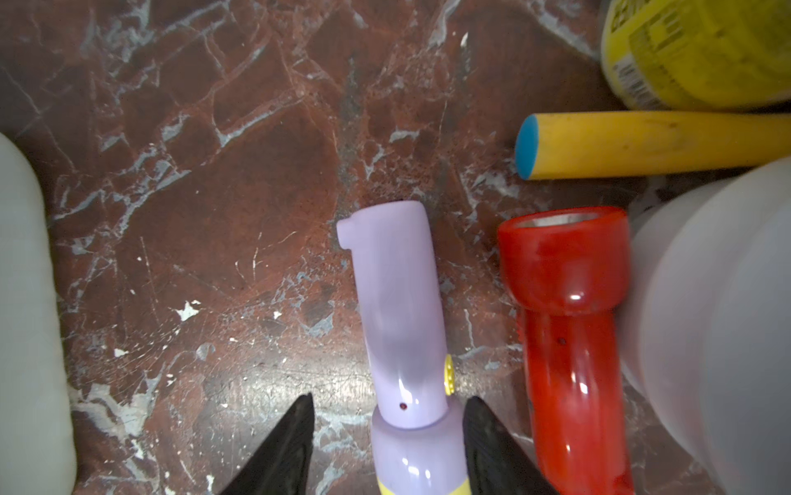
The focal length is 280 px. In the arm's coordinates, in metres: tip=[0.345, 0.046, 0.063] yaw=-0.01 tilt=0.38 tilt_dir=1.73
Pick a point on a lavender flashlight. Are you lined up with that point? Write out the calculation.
Lavender flashlight: pixel (402, 308)
Going straight down, the gripper lands at: (391, 373)
Offset right in the picture ≈ 0.004 m
Offset up in the picture ≈ 0.026 m
Picture right, in the arm's axes = (cos(yaw), sin(yaw)) = (cos(-0.01), sin(-0.01)) = (1.000, -0.010)
Picture up, in the arm's axes = (-sin(yaw), cos(yaw)) = (0.010, 1.000)
Move = offset right * picture right + offset up * picture up = 0.004 * (1.000, -0.010) + 0.026 * (0.010, 1.000) = (0.004, 0.026) m
New position = tip + move = (0.345, 0.046) + (0.004, 0.026) = (0.349, 0.072) m
Length of the move = sqrt(0.004^2 + 0.026^2) = 0.026 m
Lined up (within 0.02 m)? 0.026 >= 0.02, so no
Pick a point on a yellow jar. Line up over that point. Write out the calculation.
Yellow jar: pixel (701, 52)
Going straight down, the gripper lands at: (391, 373)
Offset right in the picture ≈ 0.104 m
Offset up in the picture ≈ 0.113 m
Picture right, in the arm's axes = (cos(yaw), sin(yaw)) = (cos(-0.01), sin(-0.01)) = (1.000, -0.010)
Picture up, in the arm's axes = (-sin(yaw), cos(yaw)) = (0.010, 1.000)
Move = offset right * picture right + offset up * picture up = 0.104 * (1.000, -0.010) + 0.113 * (0.010, 1.000) = (0.105, 0.112) m
New position = tip + move = (0.345, 0.046) + (0.105, 0.112) = (0.450, 0.158) m
Length of the move = sqrt(0.105^2 + 0.112^2) = 0.154 m
Already lined up (within 0.02 m)? 0.154 >= 0.02, so no
